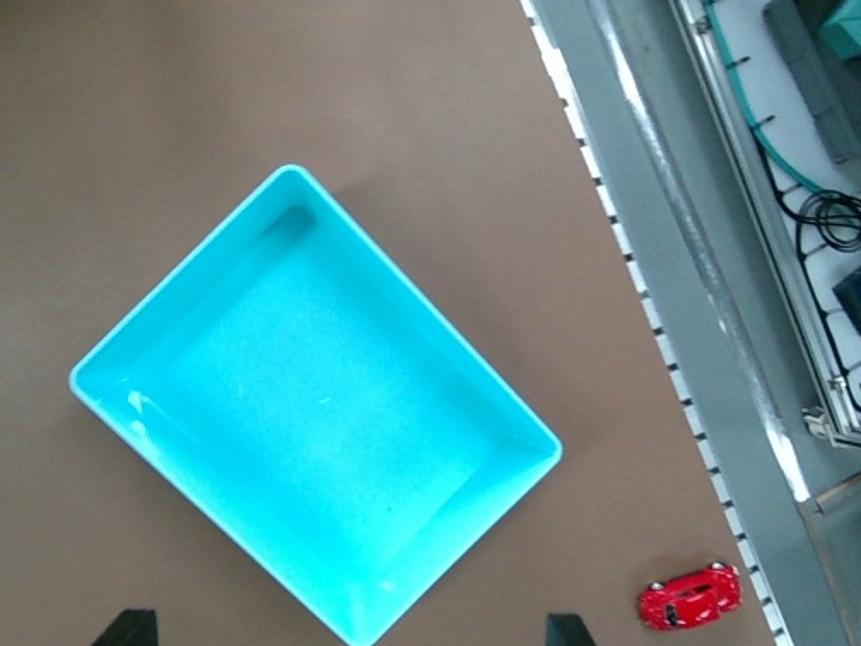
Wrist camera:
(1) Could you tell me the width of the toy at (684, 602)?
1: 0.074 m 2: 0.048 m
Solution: 2
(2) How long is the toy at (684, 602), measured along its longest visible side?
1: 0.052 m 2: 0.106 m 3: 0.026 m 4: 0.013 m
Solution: 2
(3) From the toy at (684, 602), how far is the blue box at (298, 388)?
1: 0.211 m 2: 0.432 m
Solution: 2
